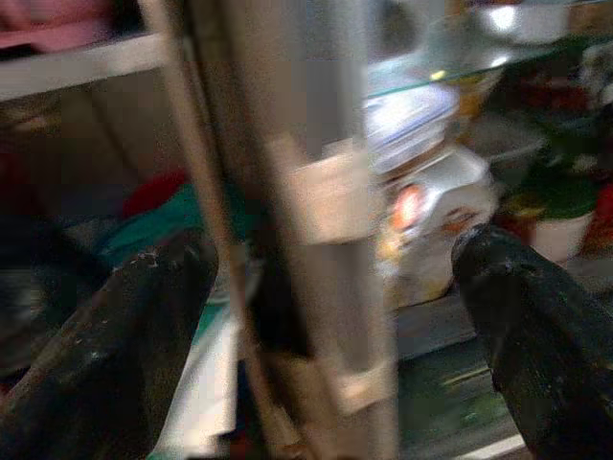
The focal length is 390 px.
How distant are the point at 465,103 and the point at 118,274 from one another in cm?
44.0

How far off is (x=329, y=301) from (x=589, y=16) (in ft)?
0.935

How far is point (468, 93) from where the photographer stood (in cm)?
42.8

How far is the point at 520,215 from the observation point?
0.422 m

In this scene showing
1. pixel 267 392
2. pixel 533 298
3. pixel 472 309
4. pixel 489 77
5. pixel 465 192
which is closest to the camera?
pixel 533 298

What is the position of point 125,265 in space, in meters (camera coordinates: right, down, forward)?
(-0.034, 0.007, 0.072)

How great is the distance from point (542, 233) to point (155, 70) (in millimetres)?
435

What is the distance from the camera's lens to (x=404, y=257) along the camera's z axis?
406 millimetres

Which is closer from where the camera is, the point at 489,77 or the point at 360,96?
the point at 360,96

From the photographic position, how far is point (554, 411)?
2.44 inches

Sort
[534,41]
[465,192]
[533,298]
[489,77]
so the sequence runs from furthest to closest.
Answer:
[489,77] → [465,192] → [534,41] → [533,298]

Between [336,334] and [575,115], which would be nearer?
[336,334]

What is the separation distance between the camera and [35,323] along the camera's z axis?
39.8 centimetres

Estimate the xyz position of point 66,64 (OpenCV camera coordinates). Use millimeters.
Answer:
(-169, -114, 272)

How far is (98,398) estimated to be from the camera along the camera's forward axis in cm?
5.6

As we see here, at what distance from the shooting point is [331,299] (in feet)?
0.693

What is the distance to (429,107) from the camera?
36.8cm

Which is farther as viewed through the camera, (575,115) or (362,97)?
(575,115)

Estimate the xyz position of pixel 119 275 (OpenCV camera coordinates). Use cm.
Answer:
(-3.4, 0.9, 7.0)

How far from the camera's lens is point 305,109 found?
0.487ft

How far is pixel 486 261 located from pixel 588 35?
31.9cm

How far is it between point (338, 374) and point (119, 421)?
20.4cm

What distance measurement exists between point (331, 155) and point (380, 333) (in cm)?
12.7
